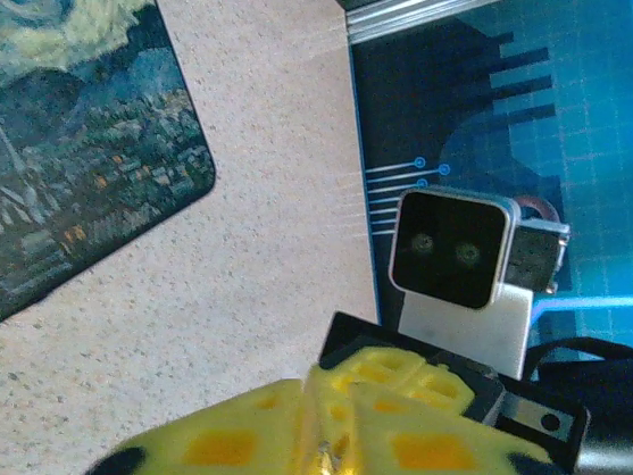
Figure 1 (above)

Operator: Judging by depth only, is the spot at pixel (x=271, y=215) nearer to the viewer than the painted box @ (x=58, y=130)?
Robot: no
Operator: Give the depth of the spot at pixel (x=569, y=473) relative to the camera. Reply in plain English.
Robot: About 14.5 cm from the camera.
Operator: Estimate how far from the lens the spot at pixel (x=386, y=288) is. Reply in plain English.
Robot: It's about 77.3 cm away.
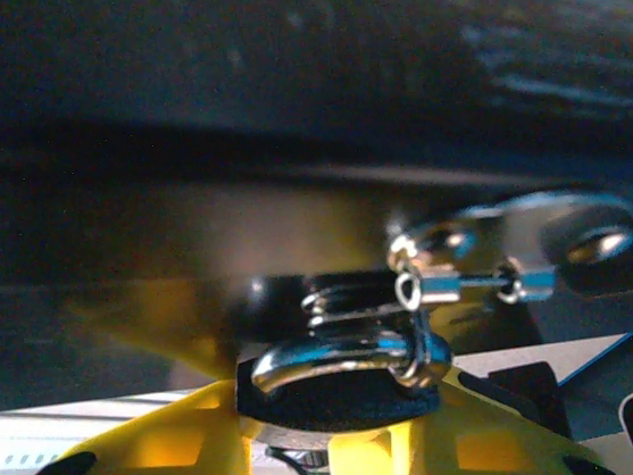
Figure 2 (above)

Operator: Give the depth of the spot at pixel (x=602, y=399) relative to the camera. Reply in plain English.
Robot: Roughly 59.0 cm.
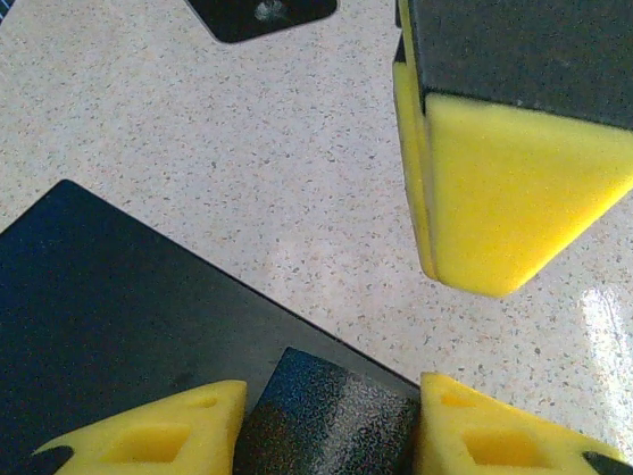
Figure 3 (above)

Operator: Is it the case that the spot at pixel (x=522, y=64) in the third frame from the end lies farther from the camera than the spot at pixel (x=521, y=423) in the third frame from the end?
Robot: yes
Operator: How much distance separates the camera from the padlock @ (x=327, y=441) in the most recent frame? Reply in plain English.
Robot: I'd estimate 8.2 cm.
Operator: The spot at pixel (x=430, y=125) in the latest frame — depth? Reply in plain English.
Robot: 6.7 cm.
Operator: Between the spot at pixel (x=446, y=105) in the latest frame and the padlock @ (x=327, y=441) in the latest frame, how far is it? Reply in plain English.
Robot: My estimate is 6.2 cm.
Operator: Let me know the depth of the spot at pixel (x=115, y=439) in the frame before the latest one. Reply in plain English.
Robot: Depth: 6.5 cm.
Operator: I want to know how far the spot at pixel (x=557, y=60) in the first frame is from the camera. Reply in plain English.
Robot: I'd estimate 66.4 cm.
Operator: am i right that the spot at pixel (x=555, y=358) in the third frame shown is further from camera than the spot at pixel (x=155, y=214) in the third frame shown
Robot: no
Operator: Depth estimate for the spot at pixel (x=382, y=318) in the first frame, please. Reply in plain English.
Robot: It's 77.5 cm away.
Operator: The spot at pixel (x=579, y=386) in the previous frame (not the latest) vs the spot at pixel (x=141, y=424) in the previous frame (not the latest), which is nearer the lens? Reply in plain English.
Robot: The spot at pixel (x=141, y=424) in the previous frame (not the latest) sits closer.
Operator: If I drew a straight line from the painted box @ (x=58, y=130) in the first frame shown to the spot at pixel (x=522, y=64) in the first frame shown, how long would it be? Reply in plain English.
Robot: I'd say 70.6 cm.
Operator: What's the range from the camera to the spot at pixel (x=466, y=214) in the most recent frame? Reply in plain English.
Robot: I'd say 7.4 cm.
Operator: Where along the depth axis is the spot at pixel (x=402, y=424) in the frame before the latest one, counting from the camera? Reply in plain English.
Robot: Maybe 7.3 cm.
